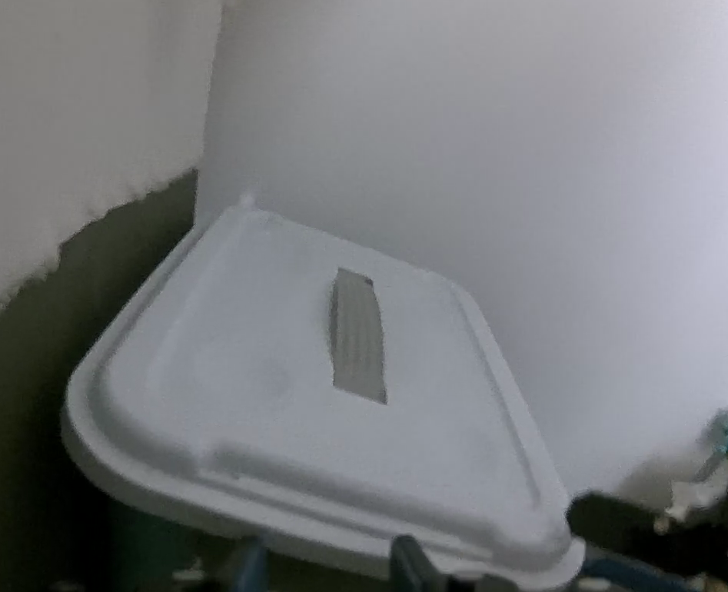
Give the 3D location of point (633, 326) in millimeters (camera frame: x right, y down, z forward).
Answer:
(395, 30, 758)

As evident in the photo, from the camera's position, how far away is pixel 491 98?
657 mm

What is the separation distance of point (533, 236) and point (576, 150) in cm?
13.1

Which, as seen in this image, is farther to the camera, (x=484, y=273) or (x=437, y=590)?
(x=484, y=273)

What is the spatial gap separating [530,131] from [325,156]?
25.6 centimetres

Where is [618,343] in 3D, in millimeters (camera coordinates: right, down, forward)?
(374, 56, 767)

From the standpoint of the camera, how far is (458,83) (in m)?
0.649

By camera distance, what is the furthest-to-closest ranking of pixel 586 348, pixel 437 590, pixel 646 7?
1. pixel 586 348
2. pixel 646 7
3. pixel 437 590

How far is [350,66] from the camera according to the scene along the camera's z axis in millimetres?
637

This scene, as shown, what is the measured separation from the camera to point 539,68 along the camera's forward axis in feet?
2.119

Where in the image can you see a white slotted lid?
[300,410]

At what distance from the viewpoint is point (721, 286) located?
0.743 metres

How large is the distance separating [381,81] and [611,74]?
0.300 m

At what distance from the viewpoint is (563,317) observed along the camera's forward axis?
2.460ft

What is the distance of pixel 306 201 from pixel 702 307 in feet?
1.970

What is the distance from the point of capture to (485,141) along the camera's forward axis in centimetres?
67.3

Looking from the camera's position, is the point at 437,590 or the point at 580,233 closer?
the point at 437,590

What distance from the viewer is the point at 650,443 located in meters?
0.827
